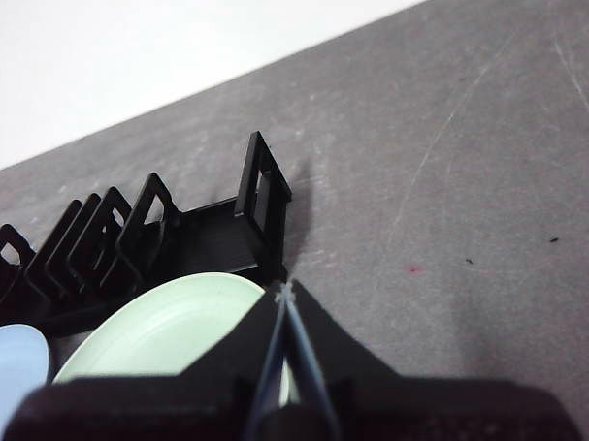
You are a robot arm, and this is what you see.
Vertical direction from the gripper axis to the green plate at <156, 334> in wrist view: Down.
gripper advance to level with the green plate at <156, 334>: 177 mm.
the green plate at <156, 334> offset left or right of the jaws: 104 mm to the left.
